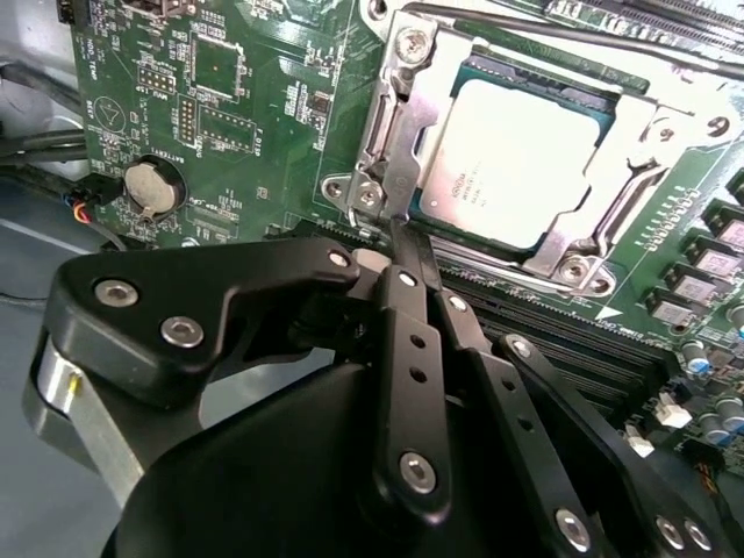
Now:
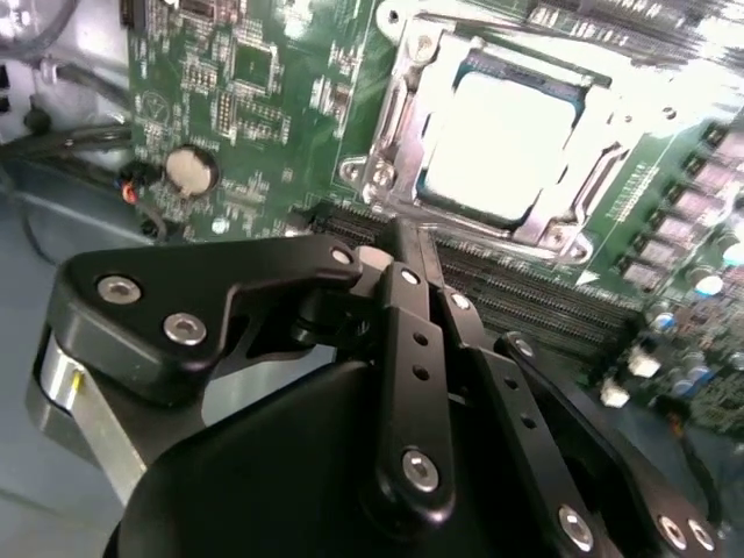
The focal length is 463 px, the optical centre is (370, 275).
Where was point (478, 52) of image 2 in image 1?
[483, 51]
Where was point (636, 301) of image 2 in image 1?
[666, 340]
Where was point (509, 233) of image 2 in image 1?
[519, 262]
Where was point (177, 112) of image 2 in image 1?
[134, 119]
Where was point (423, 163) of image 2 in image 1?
[418, 182]
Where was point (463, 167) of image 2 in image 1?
[464, 188]
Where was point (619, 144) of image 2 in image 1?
[655, 162]
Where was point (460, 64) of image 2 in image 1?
[461, 66]
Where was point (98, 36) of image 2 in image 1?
[43, 32]
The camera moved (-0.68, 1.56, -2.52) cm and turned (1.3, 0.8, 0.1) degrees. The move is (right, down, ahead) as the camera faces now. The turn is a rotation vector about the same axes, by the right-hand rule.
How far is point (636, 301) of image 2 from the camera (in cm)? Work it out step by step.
Match in image 1: (666, 340)
Lens distortion: small
Corrected for the turn = (666, 340) rotated by (-1.3, -0.8, -0.1) degrees = (658, 350)
Parallax in y = 350 − 301 = 49 px
Pixels from centre = 350 − 275 = 75 px
Depth = (focal length × move down − pixels from centre × move ahead) ÷ parallax = (463 × 1.56 − 75 × (-2.52)) ÷ 49 = (722.28 − (-189)) ÷ 49 = 911.28 ÷ 49 = 18.6 cm
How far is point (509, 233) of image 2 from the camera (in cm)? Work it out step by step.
Match in image 1: (519, 262)
Lens distortion: small
Corrected for the turn = (519, 262) rotated by (-1.3, -0.8, -0.1) degrees = (512, 272)
Parallax in y = 272 − 233 = 39 px
Pixels from centre = 272 − 275 = -3 px
Depth = (focal length × move down − pixels from centre × move ahead) ÷ parallax = (463 × 1.56 − (-3) × (-2.52)) ÷ 39 = (722.28 − 7.56) ÷ 39 = 714.72 ÷ 39 = 18.3 cm
